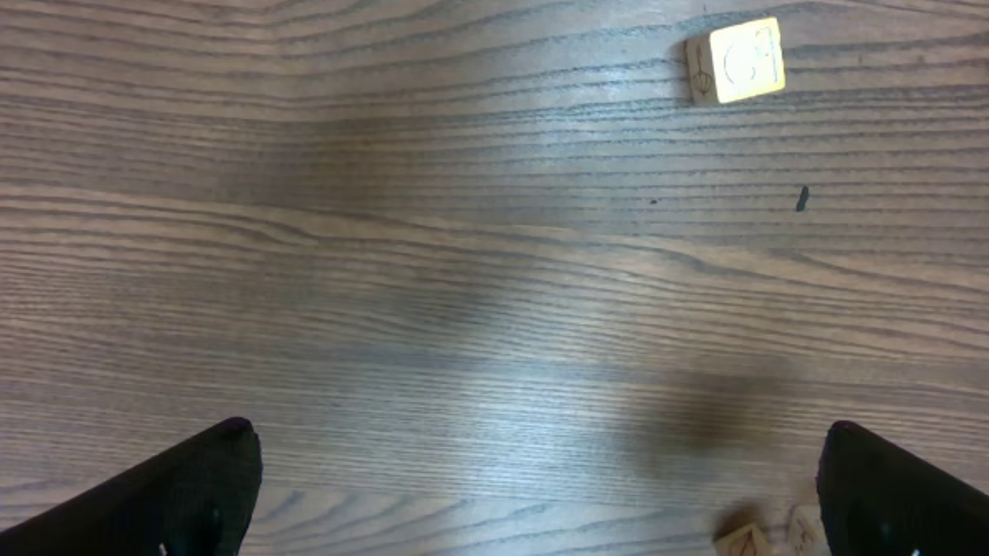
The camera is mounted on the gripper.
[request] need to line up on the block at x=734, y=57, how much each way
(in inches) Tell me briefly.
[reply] Adjust 3.3 inches right and 2.0 inches up.
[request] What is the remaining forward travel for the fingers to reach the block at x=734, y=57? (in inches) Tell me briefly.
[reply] I'd say 6.6 inches.
